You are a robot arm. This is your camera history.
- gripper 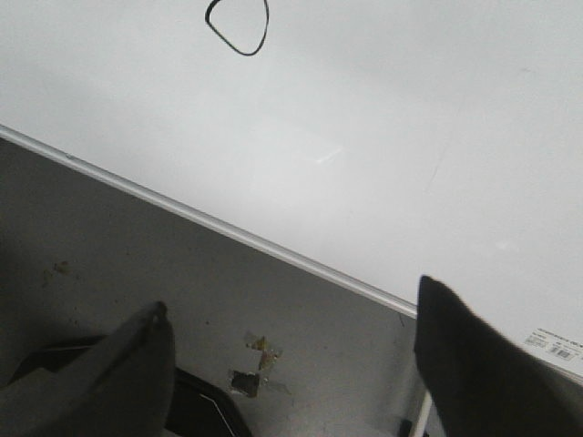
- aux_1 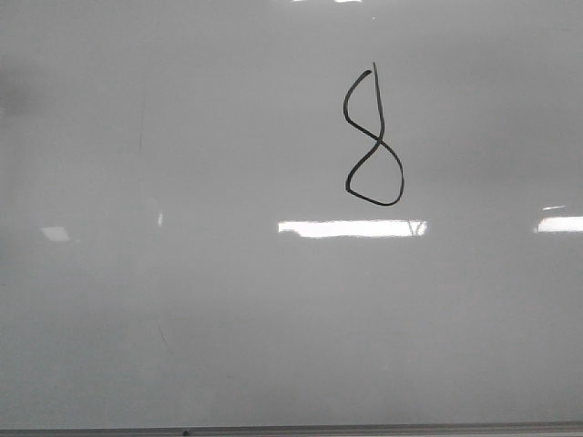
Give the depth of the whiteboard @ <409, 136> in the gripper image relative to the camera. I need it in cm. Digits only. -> 35.6
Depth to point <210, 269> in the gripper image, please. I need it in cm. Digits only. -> 117.3
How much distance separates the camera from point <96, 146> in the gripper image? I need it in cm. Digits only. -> 47.5
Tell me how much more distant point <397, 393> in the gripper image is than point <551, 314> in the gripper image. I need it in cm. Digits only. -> 68.7
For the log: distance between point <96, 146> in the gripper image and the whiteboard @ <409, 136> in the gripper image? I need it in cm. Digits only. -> 32.1
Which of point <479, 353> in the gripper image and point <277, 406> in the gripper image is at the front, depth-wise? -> point <479, 353> in the gripper image
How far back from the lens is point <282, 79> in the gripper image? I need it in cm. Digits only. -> 36.5
